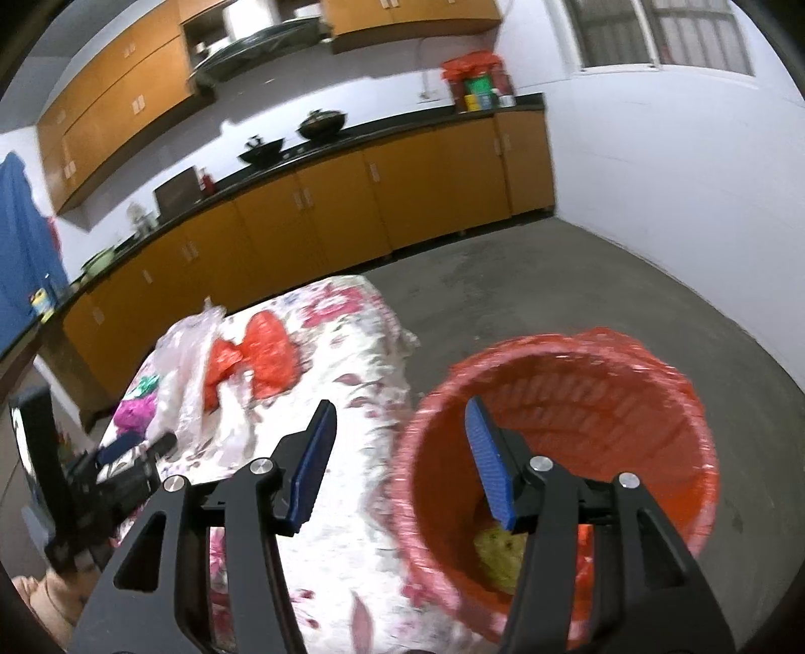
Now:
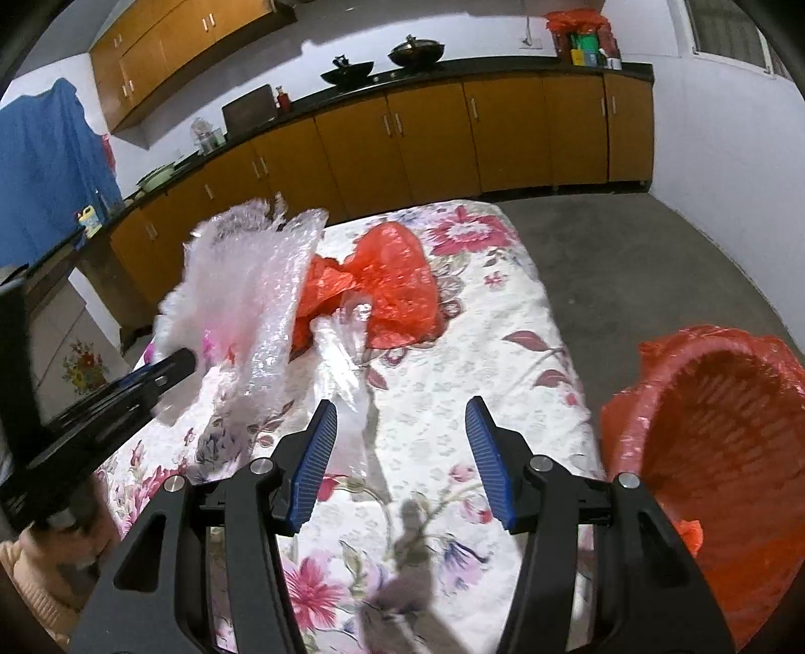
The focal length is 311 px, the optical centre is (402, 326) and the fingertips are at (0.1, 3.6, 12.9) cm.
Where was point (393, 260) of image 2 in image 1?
[263, 338]
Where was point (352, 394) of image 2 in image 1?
[240, 429]
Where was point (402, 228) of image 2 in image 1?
[269, 314]
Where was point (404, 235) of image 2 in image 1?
[270, 319]
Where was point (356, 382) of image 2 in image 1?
[243, 421]
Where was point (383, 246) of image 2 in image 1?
[258, 329]
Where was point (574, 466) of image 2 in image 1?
[364, 455]
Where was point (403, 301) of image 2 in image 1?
[270, 366]
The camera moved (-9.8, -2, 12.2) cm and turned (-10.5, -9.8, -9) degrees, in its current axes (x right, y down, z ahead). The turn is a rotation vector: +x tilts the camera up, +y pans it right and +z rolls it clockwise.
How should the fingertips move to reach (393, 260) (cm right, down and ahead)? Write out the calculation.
Match in image 1: (263, 338)
Lens distortion: too large to triangulate
Estimated depth ≈ 25.9 cm
Right of the camera = (x - centre x) · depth / focal length = (393 - 402) · 25.9 / 311 = -0.7 cm
Down from the camera = (y - centre y) · depth / focal length = (260 - 326) · 25.9 / 311 = -5.5 cm
Offset = (right, down, depth) - fingertips = (-0.7, -5.5, 25.9) - (0.1, 3.6, 12.9) = (-0.8, -9.1, 13.0) cm
Between the fingers? no
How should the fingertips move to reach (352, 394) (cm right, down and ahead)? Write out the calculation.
Match in image 1: (240, 429)
Lens distortion: too large to triangulate
Estimated depth ≈ 19.9 cm
Right of the camera = (x - centre x) · depth / focal length = (352 - 402) · 19.9 / 311 = -3.2 cm
Down from the camera = (y - centre y) · depth / focal length = (394 - 326) · 19.9 / 311 = 4.4 cm
Offset = (right, down, depth) - fingertips = (-3.2, 4.4, 19.9) - (0.1, 3.6, 12.9) = (-3.3, 0.8, 7.0) cm
Between the fingers? no
